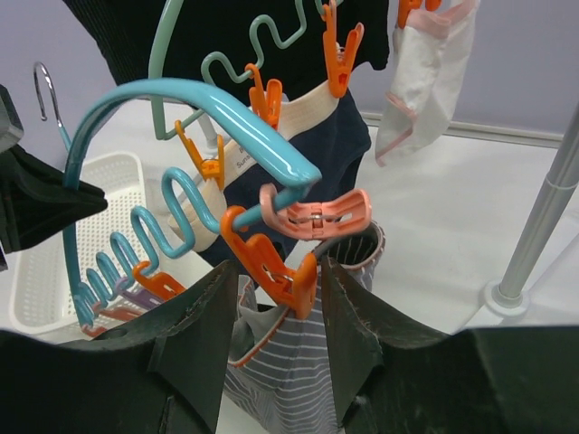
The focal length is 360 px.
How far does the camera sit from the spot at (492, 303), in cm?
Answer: About 47.2 centimetres
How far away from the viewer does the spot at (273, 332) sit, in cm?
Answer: About 19.1 centimetres
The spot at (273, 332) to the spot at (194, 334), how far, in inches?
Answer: About 4.6 inches
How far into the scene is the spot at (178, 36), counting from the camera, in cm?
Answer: About 42.1 centimetres
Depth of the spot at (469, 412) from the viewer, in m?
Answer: About 0.032 metres
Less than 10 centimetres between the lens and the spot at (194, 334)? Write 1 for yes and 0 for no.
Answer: 1
